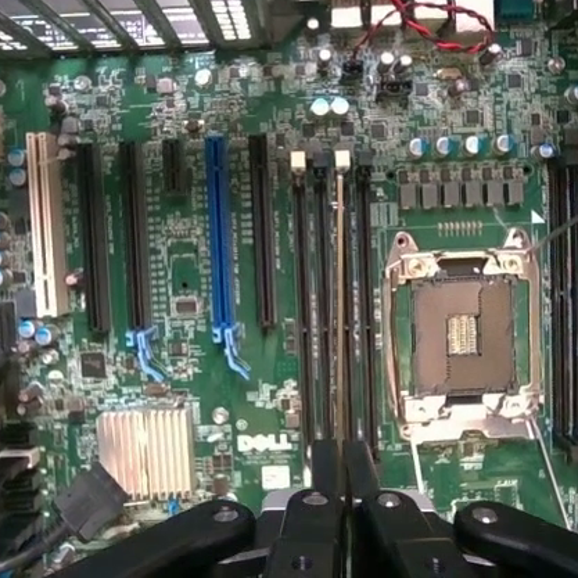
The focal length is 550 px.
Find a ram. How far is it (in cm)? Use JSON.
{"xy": [338, 301], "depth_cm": 25.9}
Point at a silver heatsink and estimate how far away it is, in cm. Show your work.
Position in the image: (146, 452)
Edges: (98, 455), (192, 451)
Span in the image = √((192 - 98)² + (455 - 451)²) = 94 px
Real span ≈ 4.5 cm
Distance = focal length × real span / span in the image = 550 × 4.5 / 94 = 26.3 cm
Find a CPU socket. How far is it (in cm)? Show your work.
Position in the image: (463, 336)
Edges: (460, 251), (464, 433)
Span in the image = √((464 - 460)² + (433 - 251)²) = 182 px
Real span ≈ 8.8 cm
Distance = focal length × real span / span in the image = 550 × 8.8 / 182 = 26.6 cm
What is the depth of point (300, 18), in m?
0.262
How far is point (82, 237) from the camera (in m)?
0.264
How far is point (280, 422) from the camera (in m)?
0.273
